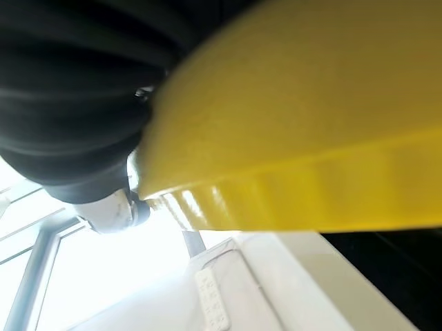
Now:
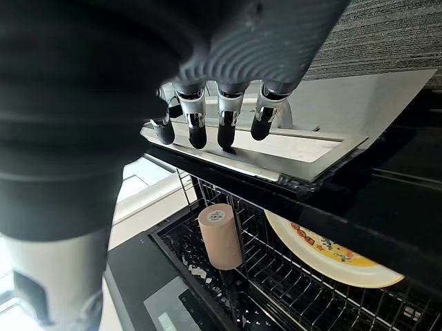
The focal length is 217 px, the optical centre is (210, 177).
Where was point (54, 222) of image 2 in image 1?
on the gripper
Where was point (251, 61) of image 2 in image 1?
moved
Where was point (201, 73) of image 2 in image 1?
moved
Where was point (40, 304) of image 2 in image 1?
moved
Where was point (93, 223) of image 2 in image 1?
on the gripper
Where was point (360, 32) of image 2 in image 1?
out of view
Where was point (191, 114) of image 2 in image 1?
moved
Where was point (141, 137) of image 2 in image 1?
on the gripper
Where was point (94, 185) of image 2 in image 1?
on the gripper
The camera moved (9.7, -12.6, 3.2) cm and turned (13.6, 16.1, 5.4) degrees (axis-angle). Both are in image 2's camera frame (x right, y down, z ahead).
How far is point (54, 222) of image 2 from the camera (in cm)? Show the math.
Match in image 1: it moves with the camera, so can't triangulate
Depth by eye ≈ 5.3 cm
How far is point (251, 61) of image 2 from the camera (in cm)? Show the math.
Match in image 1: it moved, so can't triangulate
Depth by eye ≈ 6.9 cm
